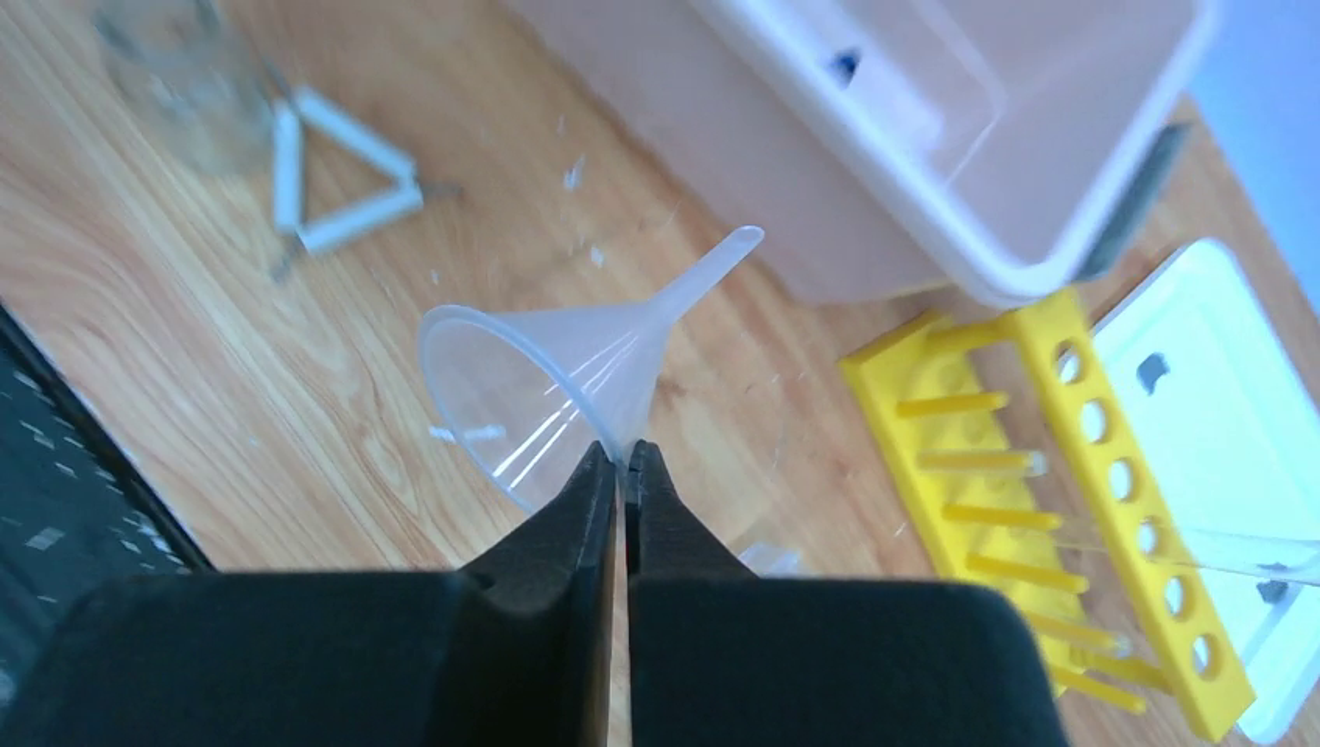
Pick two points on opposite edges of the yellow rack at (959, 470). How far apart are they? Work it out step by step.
Actual size ≈ 23.2 cm
Opposite edges: (955, 325), (1127, 708)
Size in the image = √((1127 - 955)² + (708 - 325)²) = 420 px
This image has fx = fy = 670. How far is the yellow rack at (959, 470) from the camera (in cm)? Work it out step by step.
Depth = focal length · actual size / size in the image = 670 · 23.2 / 420 = 37.0 cm
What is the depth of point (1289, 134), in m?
0.506
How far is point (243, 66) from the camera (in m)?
0.292
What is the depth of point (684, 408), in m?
0.342
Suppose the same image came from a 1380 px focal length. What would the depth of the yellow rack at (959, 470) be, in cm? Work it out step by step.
Depth = focal length · actual size / size in the image = 1380 · 23.2 / 420 = 76.2 cm
